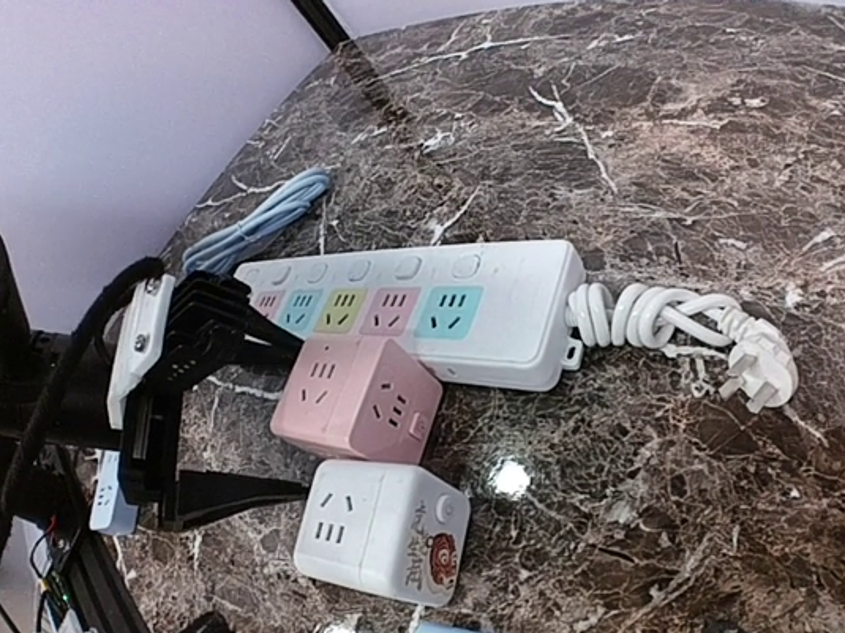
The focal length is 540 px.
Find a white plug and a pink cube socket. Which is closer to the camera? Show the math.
White plug: pixel (762, 371), depth ≈ 20.8 cm
Pink cube socket: pixel (359, 398), depth ≈ 24.9 cm
Compare the depths: 20.8 < 24.9
Answer: white plug
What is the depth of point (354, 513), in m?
0.22
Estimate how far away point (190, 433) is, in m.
0.41
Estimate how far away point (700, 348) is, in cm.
24.6
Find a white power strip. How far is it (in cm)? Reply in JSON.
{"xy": [474, 308], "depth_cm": 28.2}
